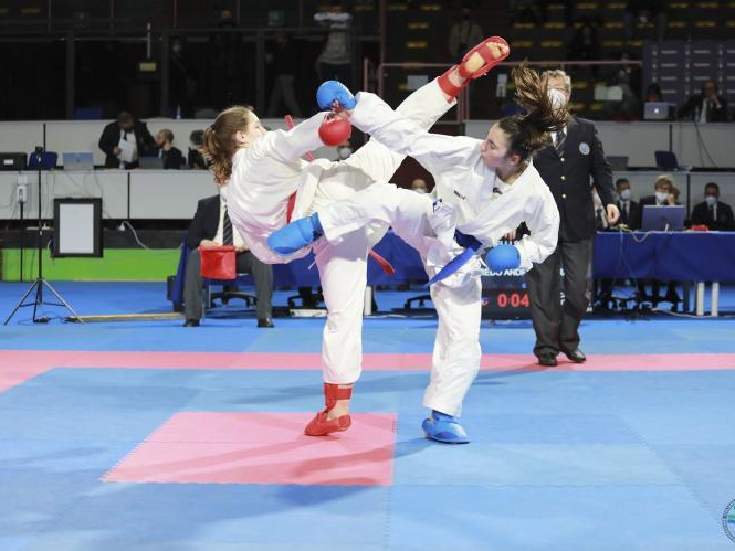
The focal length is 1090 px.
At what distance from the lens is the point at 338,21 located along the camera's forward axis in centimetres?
1773

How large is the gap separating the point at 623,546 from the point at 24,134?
1520 cm

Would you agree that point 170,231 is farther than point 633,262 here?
Yes

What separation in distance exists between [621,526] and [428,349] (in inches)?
196

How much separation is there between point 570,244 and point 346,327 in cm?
298

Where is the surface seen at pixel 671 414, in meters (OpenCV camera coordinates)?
(1.69, 0.78, 6.08)

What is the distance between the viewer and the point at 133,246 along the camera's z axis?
53.1ft

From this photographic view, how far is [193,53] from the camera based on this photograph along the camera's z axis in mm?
18456

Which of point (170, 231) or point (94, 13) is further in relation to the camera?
point (94, 13)

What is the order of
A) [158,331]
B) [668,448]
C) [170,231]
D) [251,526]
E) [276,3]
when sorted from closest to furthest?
[251,526]
[668,448]
[158,331]
[170,231]
[276,3]

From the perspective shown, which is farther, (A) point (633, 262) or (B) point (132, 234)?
(B) point (132, 234)

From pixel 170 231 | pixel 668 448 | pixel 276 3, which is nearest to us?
pixel 668 448

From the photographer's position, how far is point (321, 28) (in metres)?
17.4

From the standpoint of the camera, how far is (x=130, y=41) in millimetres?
18484

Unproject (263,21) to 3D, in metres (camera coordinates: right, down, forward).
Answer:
(-1.82, -4.45, 19.05)

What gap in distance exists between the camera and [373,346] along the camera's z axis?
9.09 m

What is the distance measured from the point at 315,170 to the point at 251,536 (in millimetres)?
2087

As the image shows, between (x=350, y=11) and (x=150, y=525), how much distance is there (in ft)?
57.8

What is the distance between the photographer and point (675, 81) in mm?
18298

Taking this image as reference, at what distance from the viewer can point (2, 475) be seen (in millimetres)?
4694

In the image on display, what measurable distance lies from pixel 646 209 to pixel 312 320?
3.77 m

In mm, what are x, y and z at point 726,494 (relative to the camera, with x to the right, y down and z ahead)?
(1447, 882, 4396)

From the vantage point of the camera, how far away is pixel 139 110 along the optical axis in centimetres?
1859
